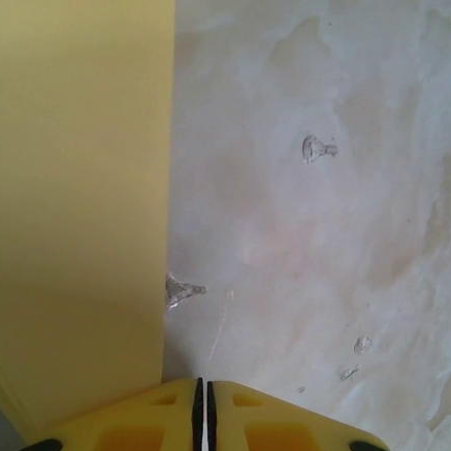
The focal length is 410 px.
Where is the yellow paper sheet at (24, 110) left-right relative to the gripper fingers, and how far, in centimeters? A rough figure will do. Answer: 3cm left
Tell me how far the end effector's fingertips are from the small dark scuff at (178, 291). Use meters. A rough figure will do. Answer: Roughly 0.03m
